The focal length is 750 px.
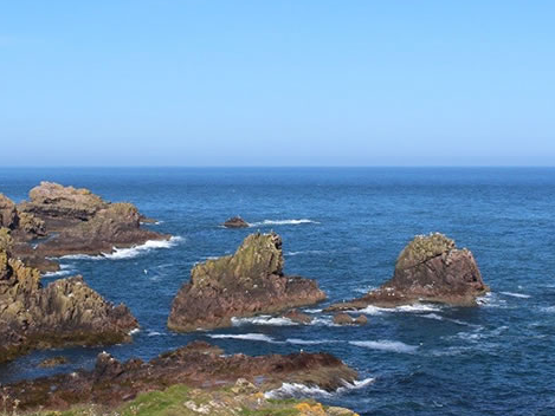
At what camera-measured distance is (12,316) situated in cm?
5586

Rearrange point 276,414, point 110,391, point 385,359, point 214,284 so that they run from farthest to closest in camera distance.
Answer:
1. point 214,284
2. point 385,359
3. point 110,391
4. point 276,414

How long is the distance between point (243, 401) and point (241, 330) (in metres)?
32.4

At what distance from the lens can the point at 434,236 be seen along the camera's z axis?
7619 centimetres

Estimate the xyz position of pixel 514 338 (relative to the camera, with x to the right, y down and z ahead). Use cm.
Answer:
(1789, 1000, 5836)

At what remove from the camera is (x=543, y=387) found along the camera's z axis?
47352mm

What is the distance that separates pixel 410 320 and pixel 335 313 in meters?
6.28

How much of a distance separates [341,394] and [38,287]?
91.6 feet

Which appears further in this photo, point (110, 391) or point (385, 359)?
point (385, 359)

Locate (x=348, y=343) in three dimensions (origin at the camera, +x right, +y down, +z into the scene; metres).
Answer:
(5.32, 10.33, 57.28)

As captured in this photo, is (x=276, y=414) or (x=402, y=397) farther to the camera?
(x=402, y=397)

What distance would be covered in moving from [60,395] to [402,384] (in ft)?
69.3

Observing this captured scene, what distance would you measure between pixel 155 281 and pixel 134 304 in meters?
10.0

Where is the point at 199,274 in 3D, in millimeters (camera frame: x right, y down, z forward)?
(-6955, 5953, 65940)

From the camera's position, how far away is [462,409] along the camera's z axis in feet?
142

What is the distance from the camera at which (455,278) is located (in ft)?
239

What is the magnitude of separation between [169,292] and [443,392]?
34705 millimetres

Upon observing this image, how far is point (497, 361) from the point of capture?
2081 inches

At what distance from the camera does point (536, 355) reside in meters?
54.0

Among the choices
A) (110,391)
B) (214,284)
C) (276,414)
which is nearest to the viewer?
(276,414)

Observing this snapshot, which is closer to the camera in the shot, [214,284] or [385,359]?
[385,359]

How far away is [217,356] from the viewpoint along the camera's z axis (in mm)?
50378

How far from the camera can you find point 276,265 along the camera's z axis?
70.2m
